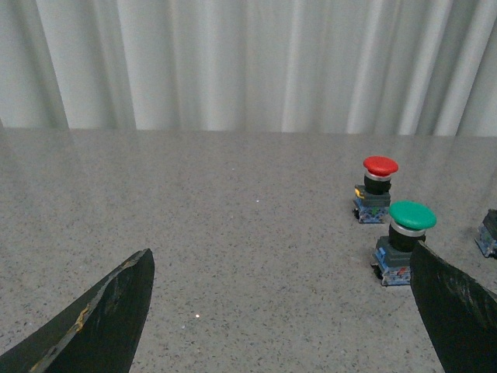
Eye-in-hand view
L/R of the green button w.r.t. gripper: right
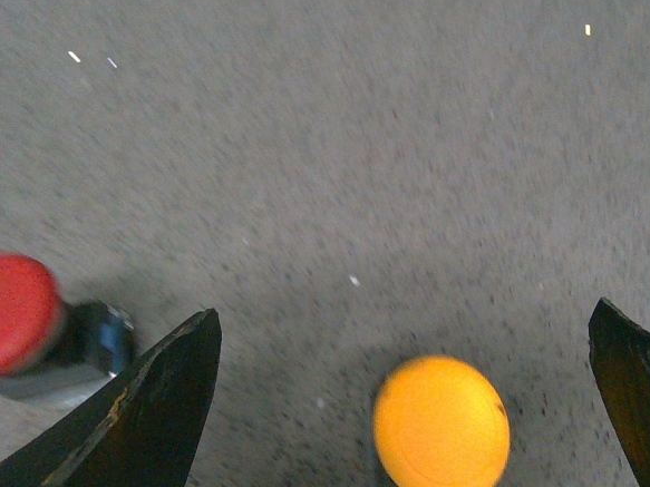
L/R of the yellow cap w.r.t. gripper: right
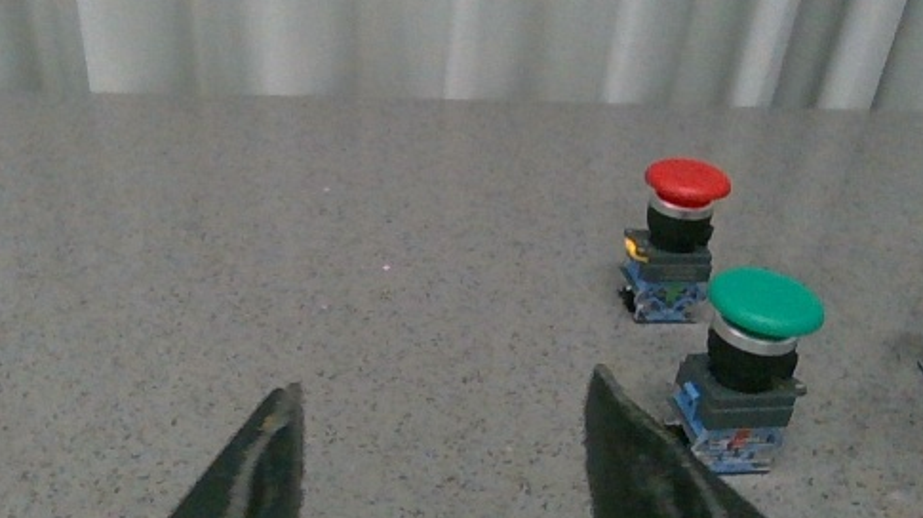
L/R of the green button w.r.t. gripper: right
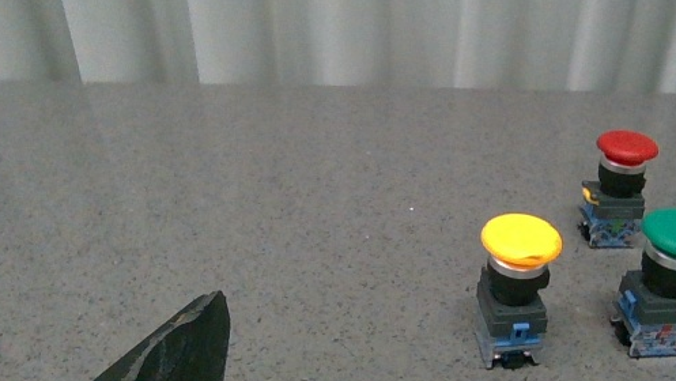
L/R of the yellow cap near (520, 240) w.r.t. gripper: right
